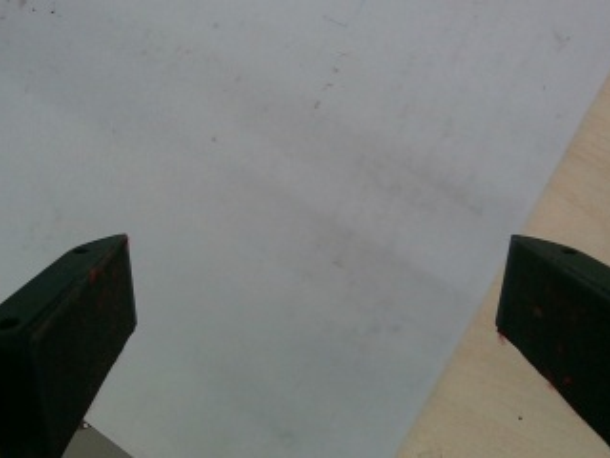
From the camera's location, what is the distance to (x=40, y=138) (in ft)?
0.74

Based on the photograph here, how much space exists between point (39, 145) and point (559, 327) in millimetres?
253

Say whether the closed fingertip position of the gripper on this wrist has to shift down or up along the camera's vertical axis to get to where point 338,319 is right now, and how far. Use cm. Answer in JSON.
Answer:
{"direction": "down", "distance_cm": 3.7}

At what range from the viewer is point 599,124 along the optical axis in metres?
0.20

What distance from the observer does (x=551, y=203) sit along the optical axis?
7.92 inches

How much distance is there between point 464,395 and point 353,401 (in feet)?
0.17

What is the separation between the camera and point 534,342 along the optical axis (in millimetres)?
89

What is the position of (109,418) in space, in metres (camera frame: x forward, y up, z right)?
(0.205, -0.097, -0.100)

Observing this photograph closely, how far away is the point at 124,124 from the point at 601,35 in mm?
241

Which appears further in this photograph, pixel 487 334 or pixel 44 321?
pixel 487 334

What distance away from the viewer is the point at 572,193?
0.20 meters

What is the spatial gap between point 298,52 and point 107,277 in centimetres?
17.3

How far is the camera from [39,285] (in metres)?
0.07

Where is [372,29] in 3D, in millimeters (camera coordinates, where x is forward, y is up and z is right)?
(213, 102, 34)

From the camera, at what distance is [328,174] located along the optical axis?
0.681 ft

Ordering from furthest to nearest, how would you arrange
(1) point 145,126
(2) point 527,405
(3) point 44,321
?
1. (1) point 145,126
2. (2) point 527,405
3. (3) point 44,321

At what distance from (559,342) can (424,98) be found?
15.2cm

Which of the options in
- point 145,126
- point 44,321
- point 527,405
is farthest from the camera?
point 145,126

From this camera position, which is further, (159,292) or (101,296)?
(159,292)

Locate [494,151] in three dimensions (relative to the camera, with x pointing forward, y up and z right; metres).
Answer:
(0.202, 0.037, 0.089)

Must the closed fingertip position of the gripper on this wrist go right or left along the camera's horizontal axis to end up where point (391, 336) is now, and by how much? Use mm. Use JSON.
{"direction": "right", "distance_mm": 40}

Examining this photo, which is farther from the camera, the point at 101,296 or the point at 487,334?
the point at 487,334

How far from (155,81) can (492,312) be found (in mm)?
208

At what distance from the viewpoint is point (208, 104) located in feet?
0.71

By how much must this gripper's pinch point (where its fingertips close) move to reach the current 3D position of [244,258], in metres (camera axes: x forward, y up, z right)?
(0.094, -0.008, -0.031)

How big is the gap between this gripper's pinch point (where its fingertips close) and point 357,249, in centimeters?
9.3

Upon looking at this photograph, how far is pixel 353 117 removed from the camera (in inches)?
8.25
